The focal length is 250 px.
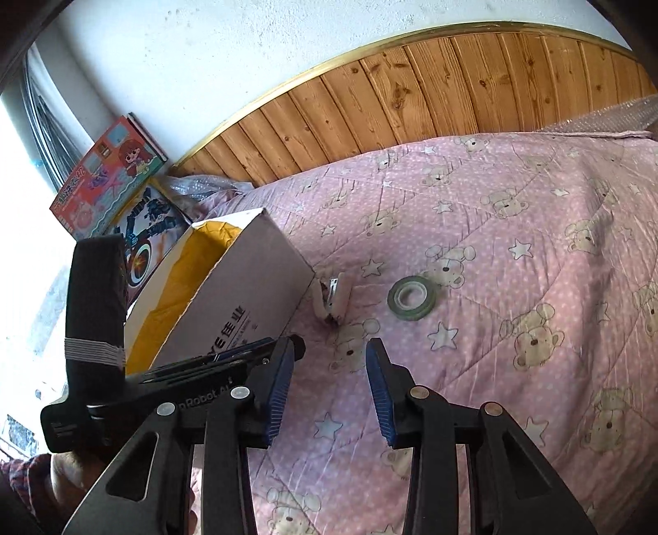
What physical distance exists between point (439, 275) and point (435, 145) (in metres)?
0.317

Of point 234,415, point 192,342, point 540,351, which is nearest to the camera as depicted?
point 234,415

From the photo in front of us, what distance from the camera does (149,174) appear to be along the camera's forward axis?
0.695 meters

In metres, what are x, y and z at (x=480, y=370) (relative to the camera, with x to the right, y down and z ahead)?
(0.126, 0.078, 0.175)

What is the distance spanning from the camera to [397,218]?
343 millimetres

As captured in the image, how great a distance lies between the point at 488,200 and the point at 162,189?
961 millimetres

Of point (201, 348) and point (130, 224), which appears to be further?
point (130, 224)

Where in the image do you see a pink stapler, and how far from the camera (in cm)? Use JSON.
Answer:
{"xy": [331, 298], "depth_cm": 28.8}

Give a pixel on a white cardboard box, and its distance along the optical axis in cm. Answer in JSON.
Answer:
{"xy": [246, 296], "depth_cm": 26.3}

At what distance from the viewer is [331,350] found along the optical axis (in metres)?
0.261

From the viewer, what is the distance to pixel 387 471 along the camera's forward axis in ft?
0.526

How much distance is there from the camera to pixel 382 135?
0.496 metres

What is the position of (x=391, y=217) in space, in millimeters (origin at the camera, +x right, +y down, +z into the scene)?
(87, -86, 350)

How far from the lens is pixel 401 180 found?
1.321 feet

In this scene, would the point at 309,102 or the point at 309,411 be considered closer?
the point at 309,411

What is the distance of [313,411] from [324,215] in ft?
1.066

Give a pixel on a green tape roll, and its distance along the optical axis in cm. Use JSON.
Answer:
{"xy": [412, 296], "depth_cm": 25.2}

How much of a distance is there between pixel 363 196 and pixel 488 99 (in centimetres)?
33.6

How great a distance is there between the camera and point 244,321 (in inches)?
10.41

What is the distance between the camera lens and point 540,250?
0.659 feet
